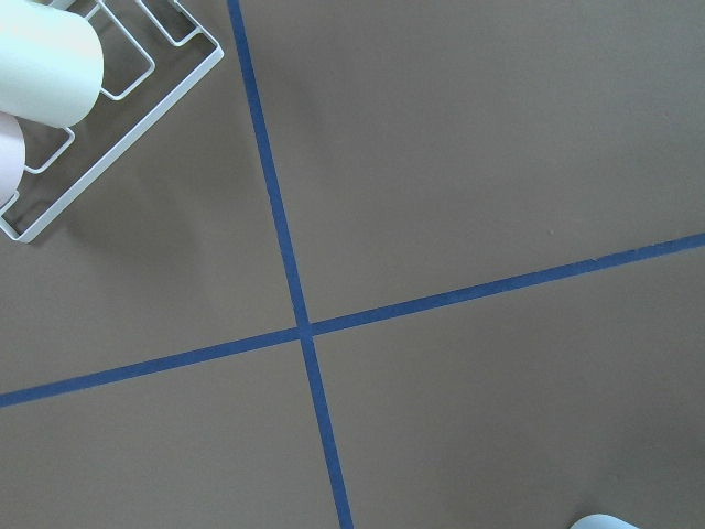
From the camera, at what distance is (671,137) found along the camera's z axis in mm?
410

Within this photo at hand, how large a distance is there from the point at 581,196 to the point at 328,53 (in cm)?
23.6

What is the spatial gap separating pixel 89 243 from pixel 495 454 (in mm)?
361

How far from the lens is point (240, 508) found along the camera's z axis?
0.392 meters

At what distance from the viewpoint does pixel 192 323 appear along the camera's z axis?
1.335 ft

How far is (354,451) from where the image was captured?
39.4 cm

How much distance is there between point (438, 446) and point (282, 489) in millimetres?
124

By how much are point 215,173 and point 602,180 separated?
31.1 cm

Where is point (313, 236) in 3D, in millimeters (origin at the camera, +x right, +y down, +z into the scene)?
(-32, -25, 411)

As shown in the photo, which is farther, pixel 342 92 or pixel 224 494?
pixel 342 92

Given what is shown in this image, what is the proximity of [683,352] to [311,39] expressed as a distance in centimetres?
38.7

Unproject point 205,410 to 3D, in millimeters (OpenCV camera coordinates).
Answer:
(-115, 112, 400)

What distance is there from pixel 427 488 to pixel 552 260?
20.1cm

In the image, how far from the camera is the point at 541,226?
1.333ft

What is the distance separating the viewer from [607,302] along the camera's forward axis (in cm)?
39.9

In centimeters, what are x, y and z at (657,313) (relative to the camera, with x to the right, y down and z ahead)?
(23.6, 3.6, 39.7)

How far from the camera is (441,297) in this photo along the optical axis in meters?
0.403

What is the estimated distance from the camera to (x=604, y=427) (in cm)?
39.0

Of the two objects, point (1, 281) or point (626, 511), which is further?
point (1, 281)

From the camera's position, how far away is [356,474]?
39.2 cm
